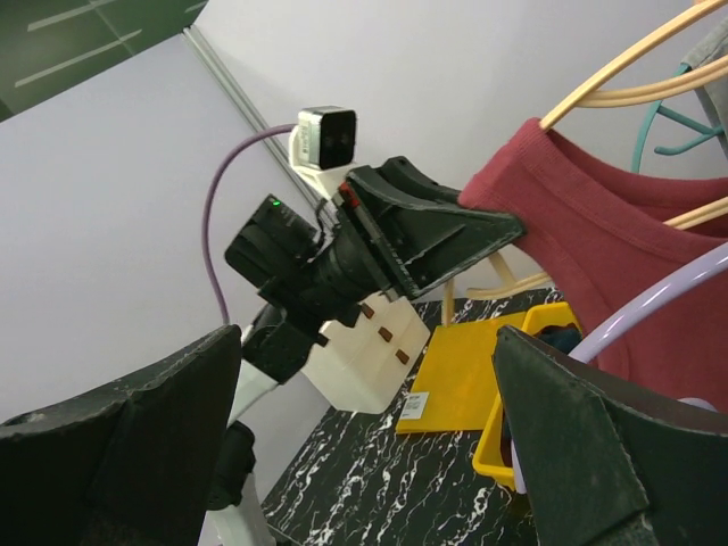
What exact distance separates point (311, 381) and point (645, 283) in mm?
927

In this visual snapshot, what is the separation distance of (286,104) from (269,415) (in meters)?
0.755

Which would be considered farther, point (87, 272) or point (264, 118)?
point (264, 118)

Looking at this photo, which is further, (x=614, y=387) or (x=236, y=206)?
(x=236, y=206)

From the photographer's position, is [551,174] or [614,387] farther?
[551,174]

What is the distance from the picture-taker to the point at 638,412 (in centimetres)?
7.5

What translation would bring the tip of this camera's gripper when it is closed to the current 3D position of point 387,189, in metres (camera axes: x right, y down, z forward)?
(0.015, -0.081, 0.162)

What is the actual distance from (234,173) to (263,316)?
31.10 inches

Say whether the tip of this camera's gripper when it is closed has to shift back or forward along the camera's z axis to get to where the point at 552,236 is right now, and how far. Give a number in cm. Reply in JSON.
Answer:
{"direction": "forward", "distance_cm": 12.5}

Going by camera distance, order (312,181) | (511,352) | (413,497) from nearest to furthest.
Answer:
(511,352) → (312,181) → (413,497)

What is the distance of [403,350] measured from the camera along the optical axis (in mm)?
1084

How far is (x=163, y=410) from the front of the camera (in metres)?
0.095

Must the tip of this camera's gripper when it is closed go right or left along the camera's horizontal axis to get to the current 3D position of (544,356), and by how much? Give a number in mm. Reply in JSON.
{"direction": "right", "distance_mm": 45}

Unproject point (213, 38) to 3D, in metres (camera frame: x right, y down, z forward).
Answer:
(-0.372, -0.574, 1.056)

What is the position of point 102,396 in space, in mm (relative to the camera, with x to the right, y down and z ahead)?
(-53, 24, 88)

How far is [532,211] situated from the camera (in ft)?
0.890

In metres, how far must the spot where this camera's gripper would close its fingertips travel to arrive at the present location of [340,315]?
0.252

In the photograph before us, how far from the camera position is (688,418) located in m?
0.072

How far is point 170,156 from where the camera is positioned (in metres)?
1.018

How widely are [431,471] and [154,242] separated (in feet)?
2.435

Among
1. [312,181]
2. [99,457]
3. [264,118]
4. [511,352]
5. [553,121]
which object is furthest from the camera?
[264,118]

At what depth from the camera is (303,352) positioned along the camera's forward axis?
400 mm

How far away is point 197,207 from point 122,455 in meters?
1.045

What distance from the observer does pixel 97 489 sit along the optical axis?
0.239ft

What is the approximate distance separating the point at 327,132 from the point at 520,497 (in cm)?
61.1

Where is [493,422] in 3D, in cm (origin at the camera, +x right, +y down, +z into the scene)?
(20.5, 23.8, 73.0)

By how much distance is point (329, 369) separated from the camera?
1.003 metres
